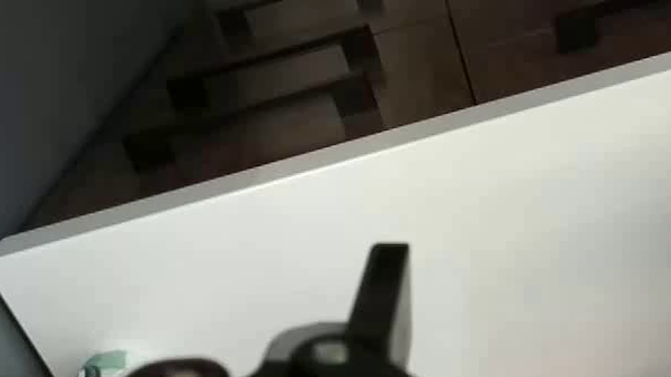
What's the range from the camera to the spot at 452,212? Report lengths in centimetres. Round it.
around 63 centimetres

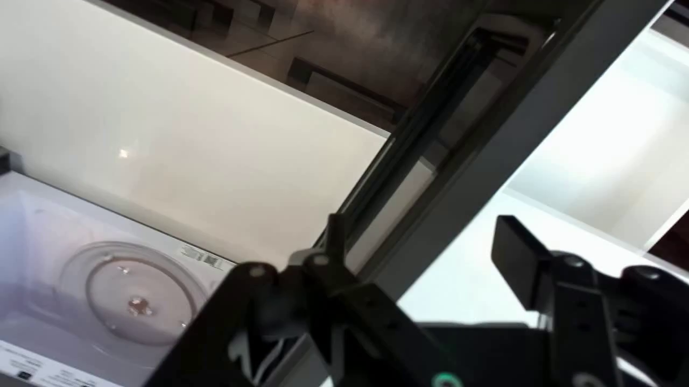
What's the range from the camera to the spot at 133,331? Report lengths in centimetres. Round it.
around 68 centimetres

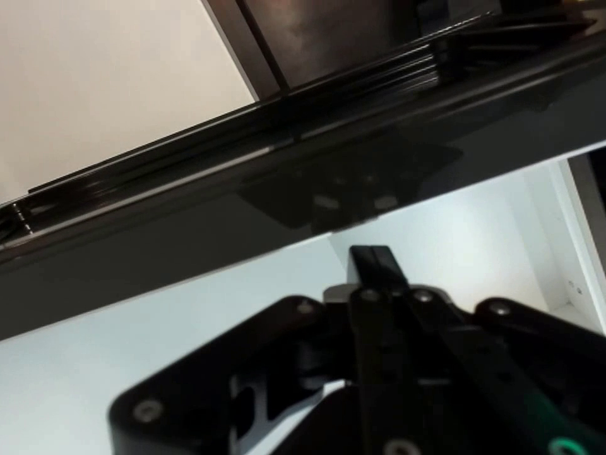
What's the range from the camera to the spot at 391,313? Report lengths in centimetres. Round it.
around 12 centimetres

